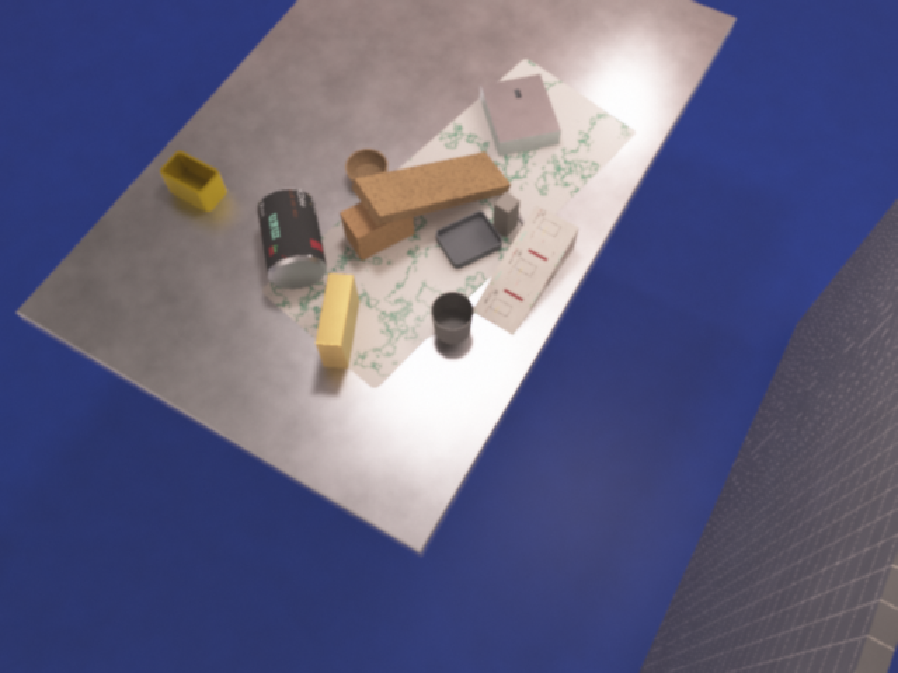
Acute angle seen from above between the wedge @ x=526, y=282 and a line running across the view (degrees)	57 deg
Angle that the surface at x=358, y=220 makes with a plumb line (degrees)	90 deg
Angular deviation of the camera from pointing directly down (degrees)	26 deg
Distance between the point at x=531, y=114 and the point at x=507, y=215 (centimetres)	18.8 cm
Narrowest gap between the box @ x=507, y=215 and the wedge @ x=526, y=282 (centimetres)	1.7 cm
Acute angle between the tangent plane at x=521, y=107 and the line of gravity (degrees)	90 deg
